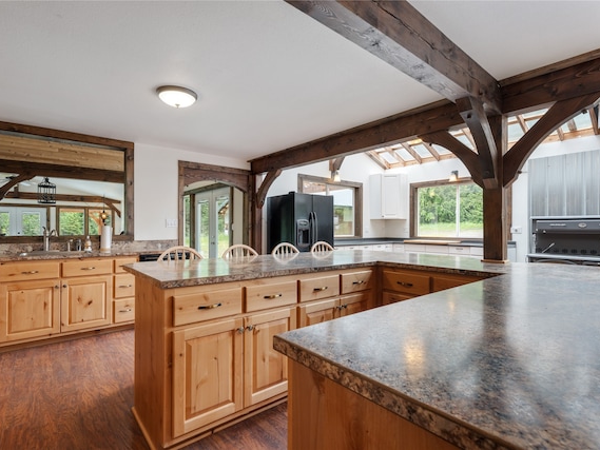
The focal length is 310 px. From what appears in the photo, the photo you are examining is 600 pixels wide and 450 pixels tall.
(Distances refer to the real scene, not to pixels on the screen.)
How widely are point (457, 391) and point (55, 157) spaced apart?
4914 mm

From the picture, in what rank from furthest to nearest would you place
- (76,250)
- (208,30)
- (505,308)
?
1. (76,250)
2. (208,30)
3. (505,308)

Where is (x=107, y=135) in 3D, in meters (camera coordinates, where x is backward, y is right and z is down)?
(-3.64, -2.35, -1.09)

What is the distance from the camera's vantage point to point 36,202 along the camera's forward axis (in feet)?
11.7

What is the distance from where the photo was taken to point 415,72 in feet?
5.92

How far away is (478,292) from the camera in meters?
1.37

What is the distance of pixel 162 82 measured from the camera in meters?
2.33

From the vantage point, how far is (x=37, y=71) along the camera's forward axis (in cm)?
211

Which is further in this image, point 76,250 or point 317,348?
point 76,250

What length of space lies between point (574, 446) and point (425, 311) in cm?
63

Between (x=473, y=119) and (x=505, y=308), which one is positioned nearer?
(x=505, y=308)

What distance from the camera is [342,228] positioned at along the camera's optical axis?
652cm

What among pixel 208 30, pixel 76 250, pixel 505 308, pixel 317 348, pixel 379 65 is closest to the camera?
pixel 317 348

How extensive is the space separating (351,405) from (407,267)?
1.92 metres

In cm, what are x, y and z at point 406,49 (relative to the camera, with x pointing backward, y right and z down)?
(-160, 54, -90)

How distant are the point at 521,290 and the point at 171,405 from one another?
177 cm

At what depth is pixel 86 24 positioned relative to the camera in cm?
167

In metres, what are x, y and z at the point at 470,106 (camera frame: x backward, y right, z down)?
(-2.22, 1.20, -0.83)

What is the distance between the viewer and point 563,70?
2.24 meters

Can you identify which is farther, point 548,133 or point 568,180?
point 568,180

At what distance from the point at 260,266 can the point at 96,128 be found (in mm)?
2752

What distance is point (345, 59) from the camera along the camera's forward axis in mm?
2103

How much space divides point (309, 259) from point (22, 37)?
2.35 meters
